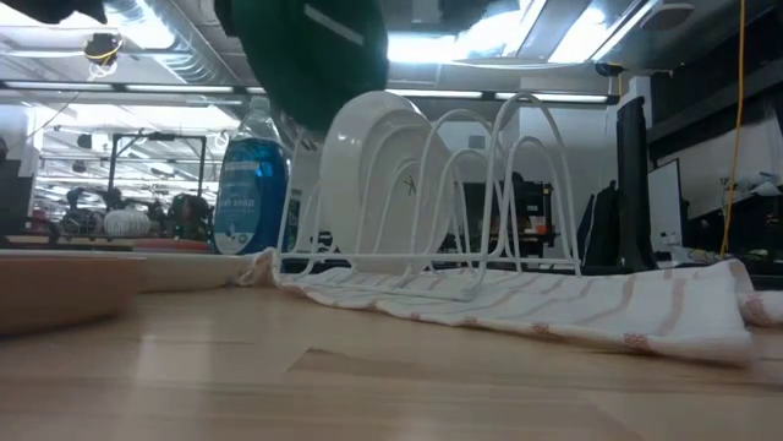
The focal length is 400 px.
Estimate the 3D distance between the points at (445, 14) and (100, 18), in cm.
37.0
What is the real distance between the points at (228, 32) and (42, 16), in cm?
18.1
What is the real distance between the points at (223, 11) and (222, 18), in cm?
0.9
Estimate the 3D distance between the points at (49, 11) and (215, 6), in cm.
16.2
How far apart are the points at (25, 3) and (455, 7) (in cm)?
44.4
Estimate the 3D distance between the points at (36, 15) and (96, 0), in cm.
6.7
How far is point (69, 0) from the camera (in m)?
0.40
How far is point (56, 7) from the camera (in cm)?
41.3
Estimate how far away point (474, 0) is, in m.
0.47
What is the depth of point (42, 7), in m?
0.41
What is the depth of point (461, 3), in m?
0.42
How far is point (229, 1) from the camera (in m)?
0.47
